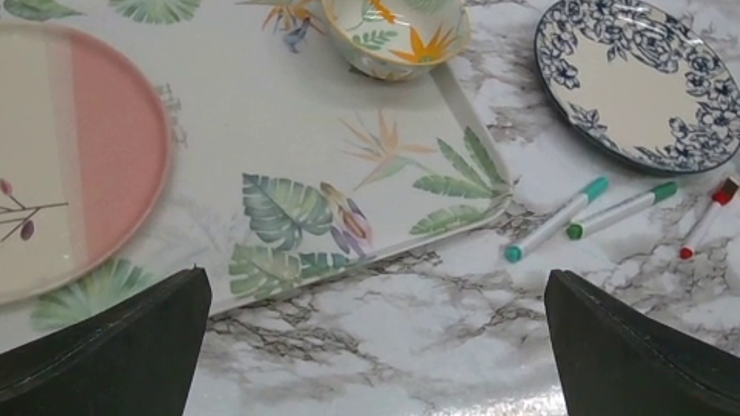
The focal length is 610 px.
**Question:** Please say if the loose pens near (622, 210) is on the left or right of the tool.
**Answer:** right

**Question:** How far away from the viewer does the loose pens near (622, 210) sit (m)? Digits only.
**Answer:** 0.49

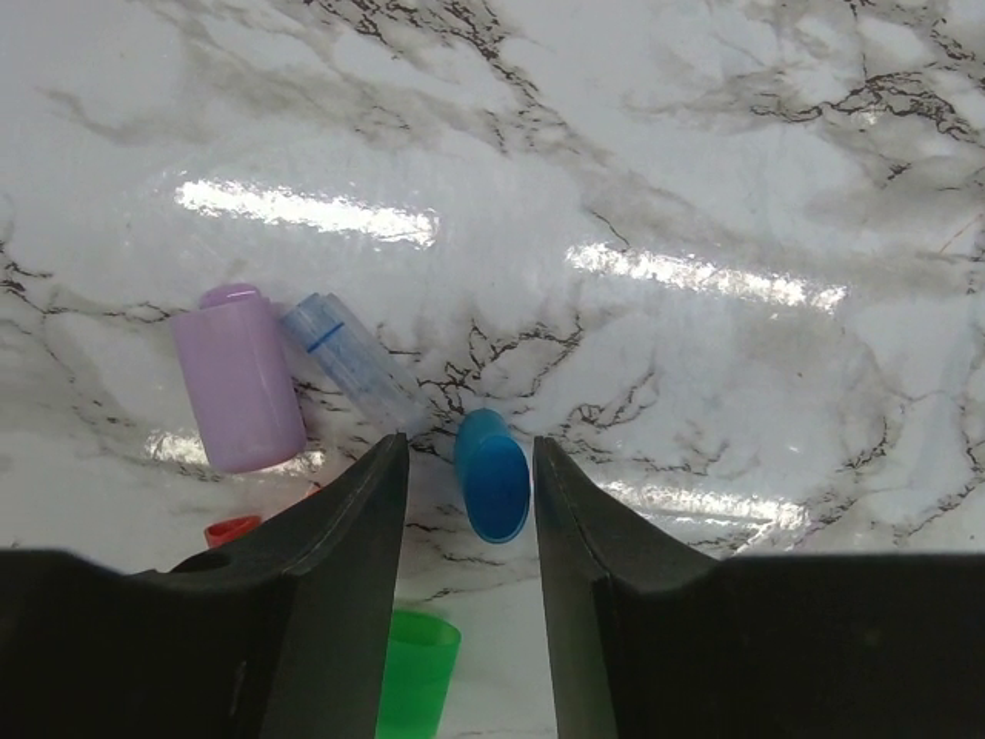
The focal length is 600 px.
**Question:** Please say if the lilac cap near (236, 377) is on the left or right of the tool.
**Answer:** left

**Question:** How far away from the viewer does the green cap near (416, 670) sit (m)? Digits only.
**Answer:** 0.16

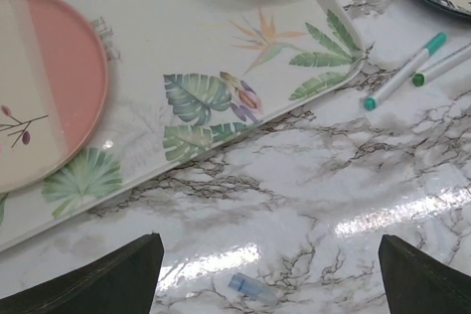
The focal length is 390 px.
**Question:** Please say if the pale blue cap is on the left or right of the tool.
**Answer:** left

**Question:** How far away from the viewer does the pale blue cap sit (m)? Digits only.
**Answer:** 0.33

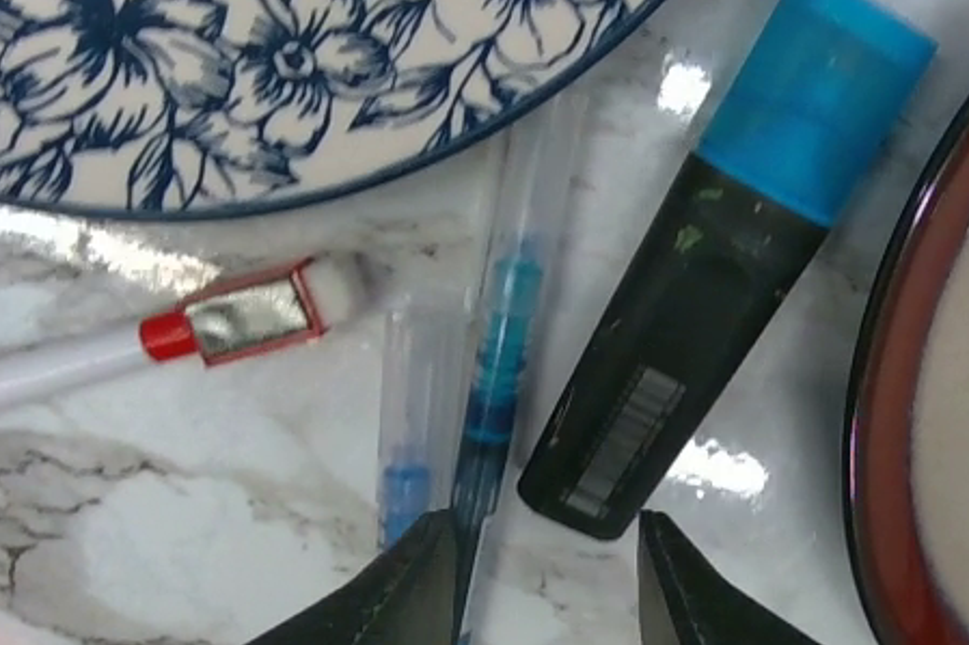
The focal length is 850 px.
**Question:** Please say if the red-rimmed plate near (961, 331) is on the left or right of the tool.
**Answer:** right

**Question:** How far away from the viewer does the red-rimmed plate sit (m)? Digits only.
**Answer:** 0.15

